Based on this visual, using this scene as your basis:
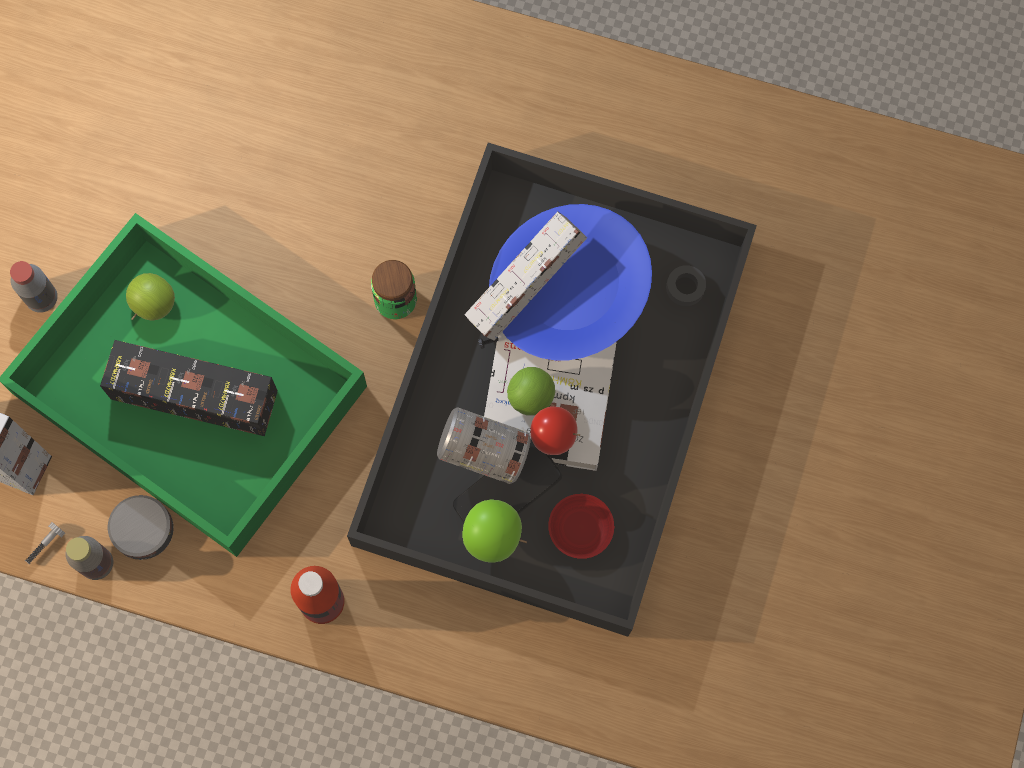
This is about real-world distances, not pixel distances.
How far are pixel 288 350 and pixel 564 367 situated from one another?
0.394 metres

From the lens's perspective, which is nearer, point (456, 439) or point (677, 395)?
point (456, 439)

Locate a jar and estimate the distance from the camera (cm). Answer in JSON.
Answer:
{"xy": [393, 289], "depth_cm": 237.5}

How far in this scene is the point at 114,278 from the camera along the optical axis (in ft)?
8.097

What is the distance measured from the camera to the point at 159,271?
247.5cm

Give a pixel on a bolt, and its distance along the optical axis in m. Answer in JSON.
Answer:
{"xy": [46, 541], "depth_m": 2.354}

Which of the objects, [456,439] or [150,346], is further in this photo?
[150,346]

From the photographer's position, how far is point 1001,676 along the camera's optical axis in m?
2.338

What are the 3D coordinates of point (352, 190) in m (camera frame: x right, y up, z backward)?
(-0.233, 0.283, -2.515)

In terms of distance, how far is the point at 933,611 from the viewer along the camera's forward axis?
236.1cm

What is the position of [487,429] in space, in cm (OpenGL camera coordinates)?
(-3.3, -6.1, -229.2)

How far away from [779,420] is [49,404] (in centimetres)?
102.8

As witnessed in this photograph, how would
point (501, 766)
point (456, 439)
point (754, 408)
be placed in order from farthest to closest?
1. point (501, 766)
2. point (754, 408)
3. point (456, 439)

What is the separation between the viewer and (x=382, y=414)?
242.5 cm

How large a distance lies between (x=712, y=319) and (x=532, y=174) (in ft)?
1.095

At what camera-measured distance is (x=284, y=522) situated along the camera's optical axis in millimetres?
2382

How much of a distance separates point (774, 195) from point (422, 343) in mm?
573

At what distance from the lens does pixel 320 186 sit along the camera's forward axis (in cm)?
251.6

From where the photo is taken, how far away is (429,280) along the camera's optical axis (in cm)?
248.0
